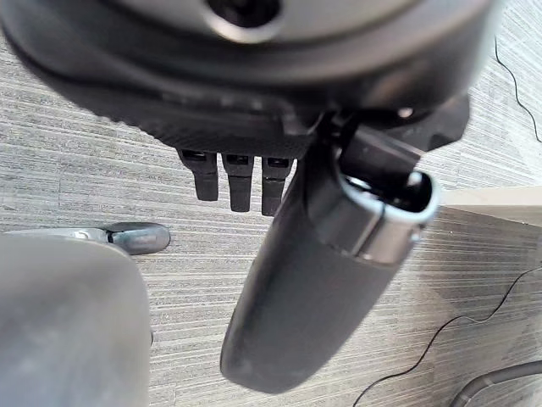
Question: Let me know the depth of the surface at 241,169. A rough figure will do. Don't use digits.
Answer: Twelve centimetres

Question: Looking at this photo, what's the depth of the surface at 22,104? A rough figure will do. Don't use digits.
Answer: Forty-nine centimetres

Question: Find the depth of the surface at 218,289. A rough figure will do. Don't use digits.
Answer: Sixty-five centimetres

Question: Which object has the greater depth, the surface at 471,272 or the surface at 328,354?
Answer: The surface at 471,272

